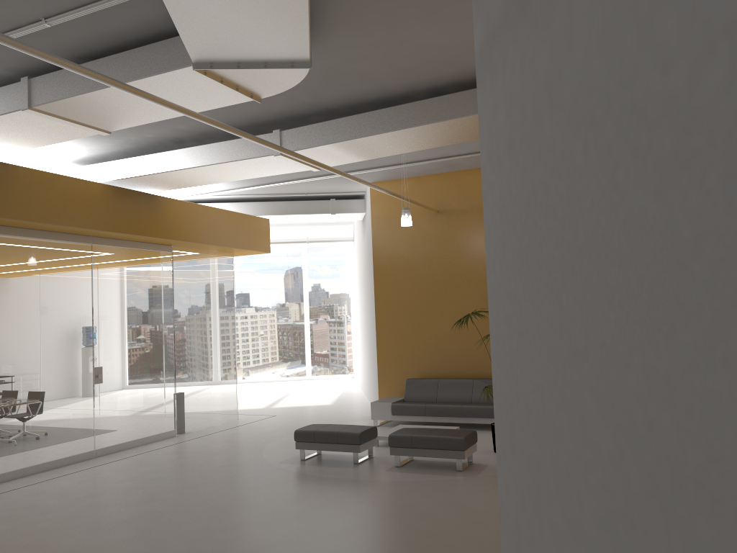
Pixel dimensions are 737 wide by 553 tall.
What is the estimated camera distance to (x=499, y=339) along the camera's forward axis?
4.00 m

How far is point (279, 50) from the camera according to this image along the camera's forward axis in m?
5.22

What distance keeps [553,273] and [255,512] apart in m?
4.55

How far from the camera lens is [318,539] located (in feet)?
18.1

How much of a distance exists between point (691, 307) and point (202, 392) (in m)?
10.7

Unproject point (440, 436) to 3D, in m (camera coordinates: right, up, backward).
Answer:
(0.87, -1.96, -7.80)

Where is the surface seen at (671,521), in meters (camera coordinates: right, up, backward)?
(1.00, -0.81, -2.11)

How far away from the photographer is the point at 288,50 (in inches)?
206

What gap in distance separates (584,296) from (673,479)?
2.82 feet

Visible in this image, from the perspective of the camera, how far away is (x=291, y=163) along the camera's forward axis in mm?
8600

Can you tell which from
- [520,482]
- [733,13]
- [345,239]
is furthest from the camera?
[345,239]

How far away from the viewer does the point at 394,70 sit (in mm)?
6771

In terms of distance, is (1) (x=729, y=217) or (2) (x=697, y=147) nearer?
(1) (x=729, y=217)

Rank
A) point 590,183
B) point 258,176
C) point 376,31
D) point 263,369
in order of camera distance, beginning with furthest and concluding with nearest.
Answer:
point 263,369 > point 258,176 > point 376,31 > point 590,183

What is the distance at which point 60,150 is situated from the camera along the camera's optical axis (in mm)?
9263

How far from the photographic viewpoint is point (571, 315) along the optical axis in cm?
287

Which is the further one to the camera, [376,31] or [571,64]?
[376,31]

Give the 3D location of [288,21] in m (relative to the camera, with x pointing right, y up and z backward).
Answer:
(-0.59, 1.89, -4.72)

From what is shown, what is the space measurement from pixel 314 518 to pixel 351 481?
4.45 ft

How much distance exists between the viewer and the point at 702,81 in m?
1.85

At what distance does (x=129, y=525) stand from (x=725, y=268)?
5949 mm

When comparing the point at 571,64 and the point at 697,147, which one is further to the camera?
the point at 571,64

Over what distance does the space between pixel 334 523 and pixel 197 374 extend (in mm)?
6256
